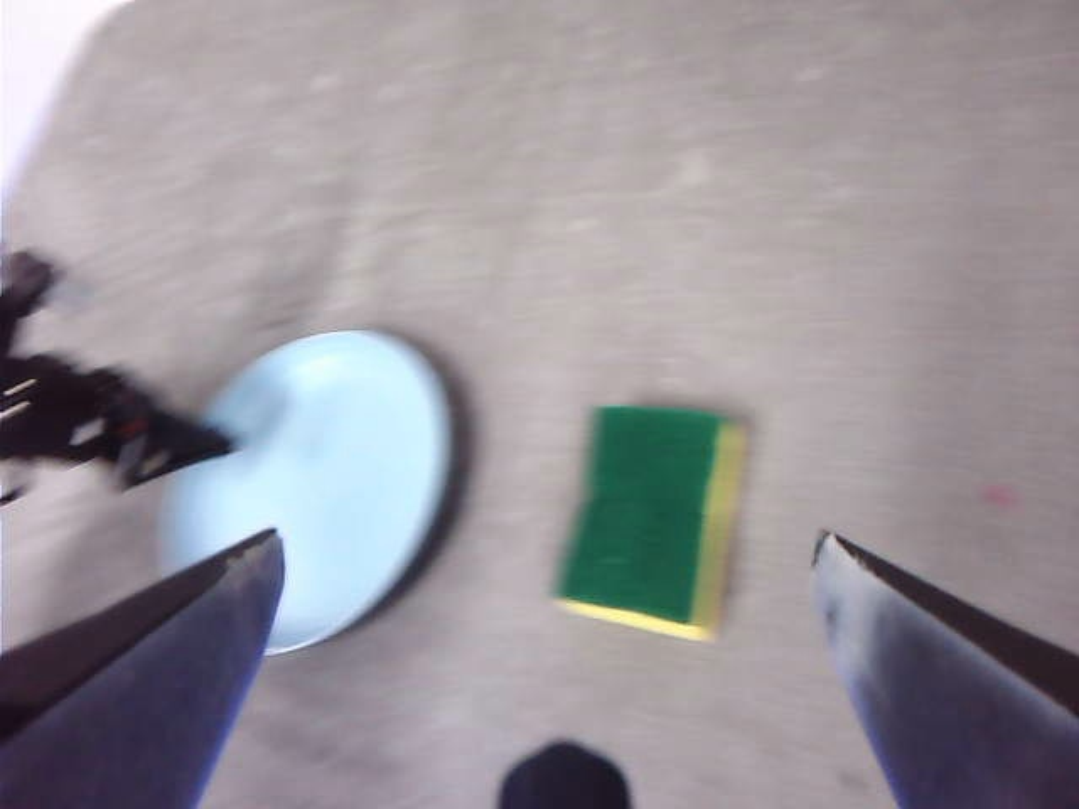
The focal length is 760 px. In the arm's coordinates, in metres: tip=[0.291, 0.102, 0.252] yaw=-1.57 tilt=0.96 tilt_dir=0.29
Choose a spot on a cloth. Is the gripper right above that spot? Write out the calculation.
Cloth: pixel (651, 514)
Spot straight below the gripper: (760, 731)
Offset right in the image ≈ -0.033 m
Offset up in the image ≈ 0.089 m
Image right, in the arm's axes = (cos(yaw), sin(yaw)) = (cos(-1.57), sin(-1.57)) = (0.001, -1.000)
Image up, in the arm's axes = (-sin(yaw), cos(yaw)) = (1.000, 0.001)
Move = offset right · image right + offset up · image up = -0.033 · (0.001, -1.000) + 0.089 · (1.000, 0.001) = (0.089, 0.033) m
Goal = tip + move = (0.291, 0.102) + (0.089, 0.033) = (0.380, 0.135) m
Length of the move = √(0.089² + 0.033²) = 0.095 m
Lined up (within 0.02 m)? 0.095 ≥ 0.02, so no
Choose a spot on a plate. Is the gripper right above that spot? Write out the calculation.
Plate: pixel (321, 482)
Spot straight below the gripper: (760, 731)
Offset right in the image ≈ -0.248 m
Offset up in the image ≈ 0.151 m
Image right, in the arm's axes = (cos(yaw), sin(yaw)) = (cos(-1.57), sin(-1.57)) = (0.001, -1.000)
Image up, in the arm's axes = (-sin(yaw), cos(yaw)) = (1.000, 0.001)
Move = offset right · image right + offset up · image up = -0.248 · (0.001, -1.000) + 0.151 · (1.000, 0.001) = (0.151, 0.248) m
Goal = tip + move = (0.291, 0.102) + (0.151, 0.248) = (0.442, 0.350) m
Length of the move = √(0.151² + 0.248²) = 0.290 m
Lined up (within 0.02 m)? 0.290 ≥ 0.02, so no
